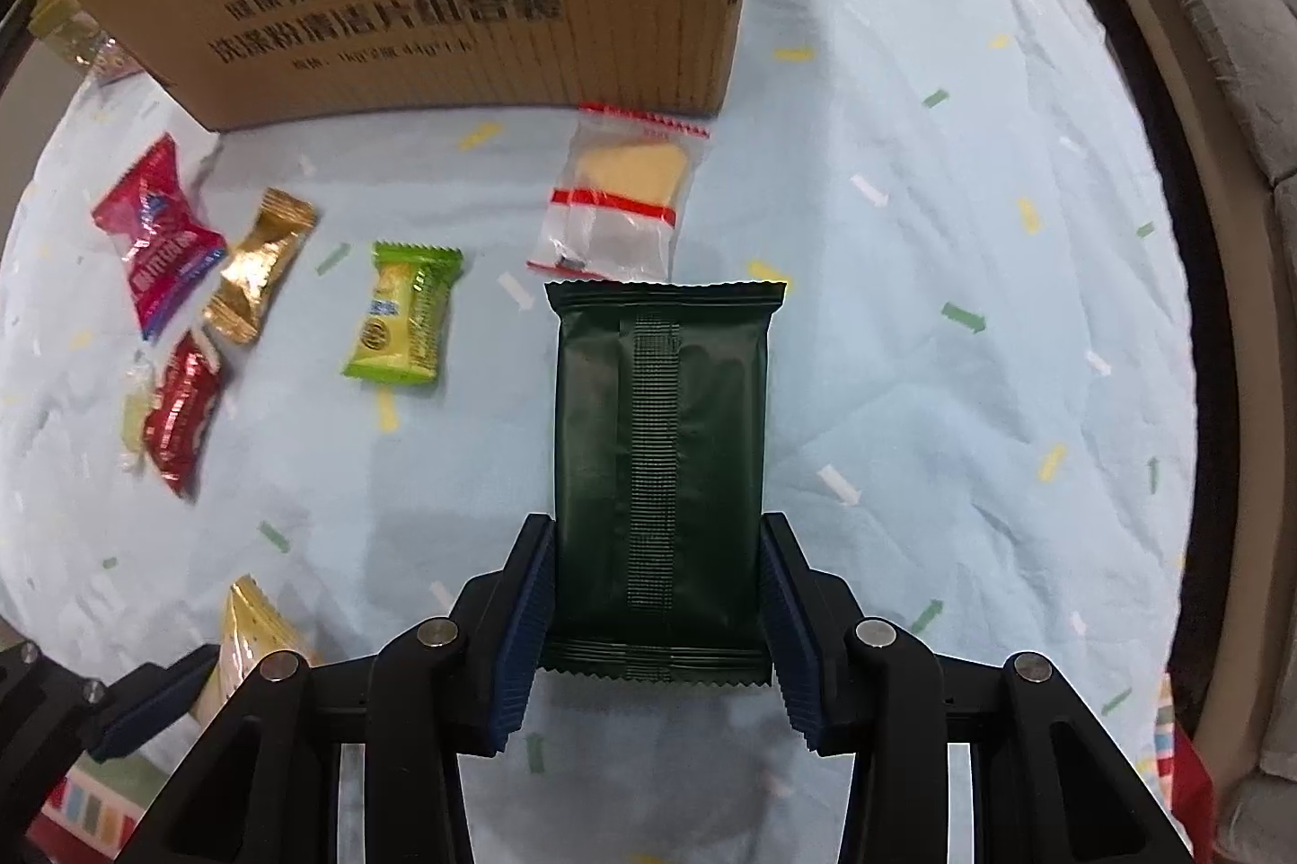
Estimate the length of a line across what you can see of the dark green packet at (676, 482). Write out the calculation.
True size ≈ 4.4 cm
Edges: (555, 481), (762, 483)
Size in pixels = √((762 - 555)² + (483 - 481)²) = 207 px
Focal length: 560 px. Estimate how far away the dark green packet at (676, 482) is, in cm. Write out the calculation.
Depth = focal length × true size / size in pixels = 560 × 4.4 / 207 = 11.9 cm
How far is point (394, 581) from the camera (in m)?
0.145
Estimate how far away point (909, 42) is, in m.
0.182
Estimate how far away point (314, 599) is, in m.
0.144
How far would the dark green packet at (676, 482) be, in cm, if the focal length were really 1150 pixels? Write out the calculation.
Depth = focal length × true size / size in pixels = 1150 × 4.4 / 207 = 24.4 cm
